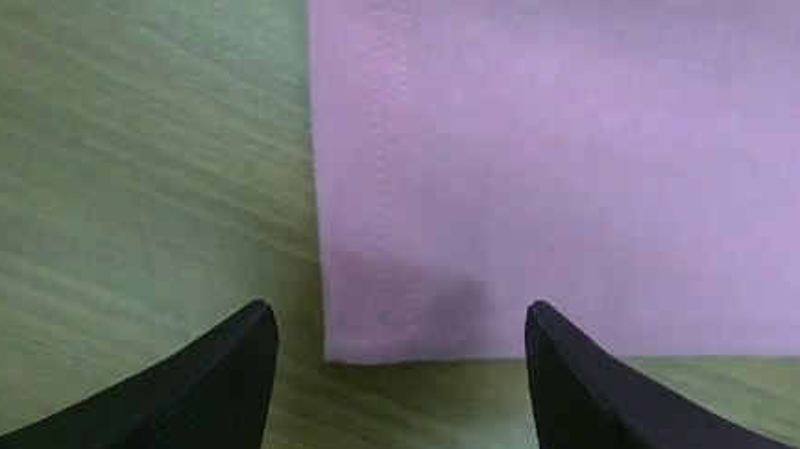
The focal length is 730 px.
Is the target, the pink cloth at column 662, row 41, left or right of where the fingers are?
Right.
